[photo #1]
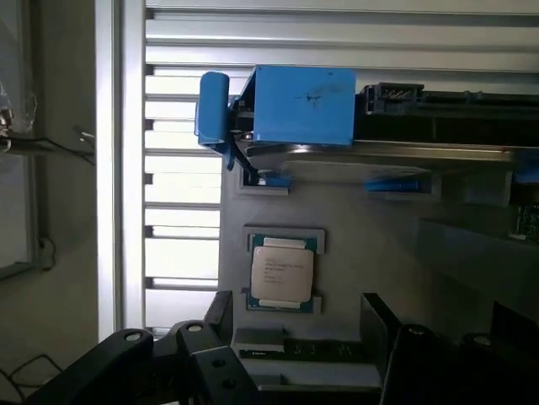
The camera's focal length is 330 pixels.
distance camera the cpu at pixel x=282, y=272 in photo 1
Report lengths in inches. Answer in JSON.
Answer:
{"value_in": 9.0}
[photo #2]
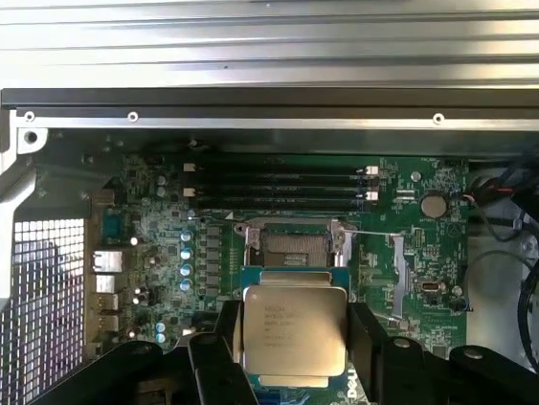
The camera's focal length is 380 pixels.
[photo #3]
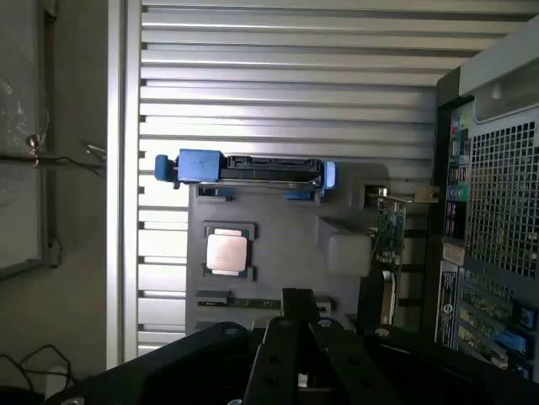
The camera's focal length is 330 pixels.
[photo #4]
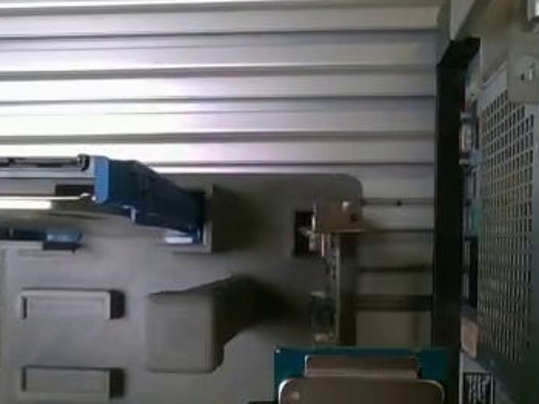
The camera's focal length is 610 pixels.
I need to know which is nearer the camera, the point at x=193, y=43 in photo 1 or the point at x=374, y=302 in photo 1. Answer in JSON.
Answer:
{"value": "point at x=374, y=302 in photo 1"}
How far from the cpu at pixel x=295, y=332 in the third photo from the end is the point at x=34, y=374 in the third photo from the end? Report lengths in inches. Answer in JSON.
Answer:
{"value_in": 7.2}
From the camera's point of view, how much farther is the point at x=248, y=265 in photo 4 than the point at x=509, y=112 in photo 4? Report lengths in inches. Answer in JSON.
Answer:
{"value_in": 4.5}
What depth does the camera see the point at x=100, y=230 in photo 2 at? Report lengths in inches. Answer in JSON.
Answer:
{"value_in": 12.4}
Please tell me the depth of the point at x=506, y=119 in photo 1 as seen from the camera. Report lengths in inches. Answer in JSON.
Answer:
{"value_in": 3.5}
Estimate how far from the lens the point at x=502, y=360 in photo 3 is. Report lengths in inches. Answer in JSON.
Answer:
{"value_in": 10.1}
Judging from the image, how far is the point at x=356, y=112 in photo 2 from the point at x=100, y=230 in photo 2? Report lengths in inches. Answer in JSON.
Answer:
{"value_in": 9.4}
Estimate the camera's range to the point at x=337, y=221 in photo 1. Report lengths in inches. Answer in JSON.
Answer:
{"value_in": 9.4}
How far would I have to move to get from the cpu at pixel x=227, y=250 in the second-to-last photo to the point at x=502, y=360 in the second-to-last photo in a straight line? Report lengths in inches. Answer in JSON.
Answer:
{"value_in": 10.1}
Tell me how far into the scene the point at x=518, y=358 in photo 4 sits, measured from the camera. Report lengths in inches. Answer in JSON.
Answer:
{"value_in": 8.6}
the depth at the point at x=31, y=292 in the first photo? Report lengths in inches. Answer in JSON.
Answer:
{"value_in": 43.6}
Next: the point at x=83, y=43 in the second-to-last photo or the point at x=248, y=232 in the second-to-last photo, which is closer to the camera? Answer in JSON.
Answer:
{"value": "point at x=248, y=232 in the second-to-last photo"}
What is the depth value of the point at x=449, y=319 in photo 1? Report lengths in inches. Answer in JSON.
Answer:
{"value_in": 9.4}
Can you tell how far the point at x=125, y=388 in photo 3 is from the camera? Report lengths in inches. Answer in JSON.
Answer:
{"value_in": 3.0}
